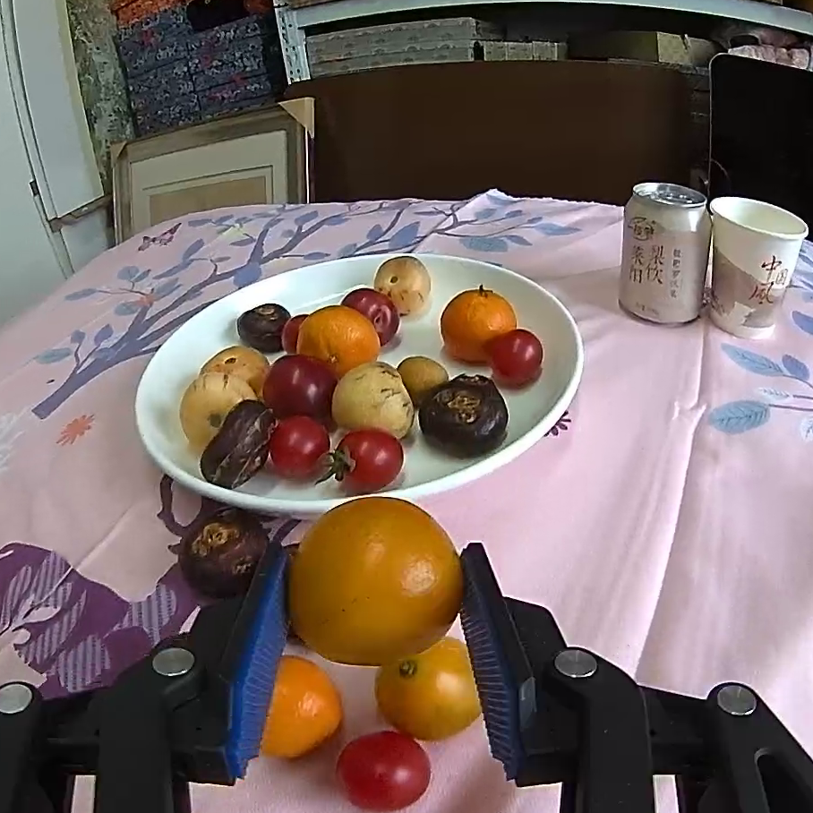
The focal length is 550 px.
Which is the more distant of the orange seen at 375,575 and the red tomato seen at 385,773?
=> Farther: the red tomato
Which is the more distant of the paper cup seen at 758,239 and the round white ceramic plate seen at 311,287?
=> Farther: the round white ceramic plate
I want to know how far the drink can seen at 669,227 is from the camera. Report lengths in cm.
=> Depth: 30.4cm.
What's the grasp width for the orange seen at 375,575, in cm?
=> Best guess: 3.6cm.
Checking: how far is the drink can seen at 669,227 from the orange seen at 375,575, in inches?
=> I get 12.4in.
